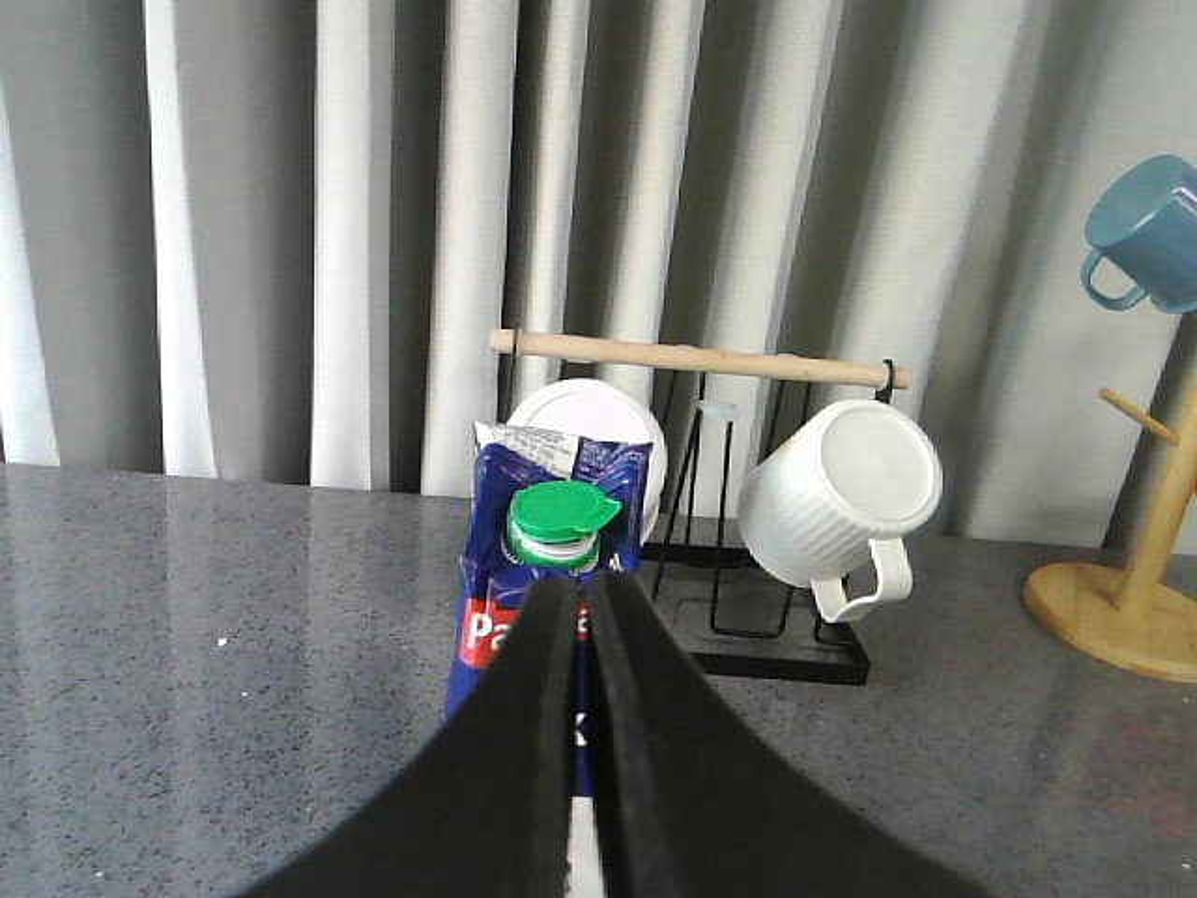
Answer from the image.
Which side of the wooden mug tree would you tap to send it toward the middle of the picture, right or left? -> right
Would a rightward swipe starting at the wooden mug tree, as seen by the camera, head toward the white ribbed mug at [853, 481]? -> no
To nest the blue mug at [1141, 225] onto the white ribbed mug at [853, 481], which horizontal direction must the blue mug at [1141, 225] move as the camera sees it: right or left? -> left
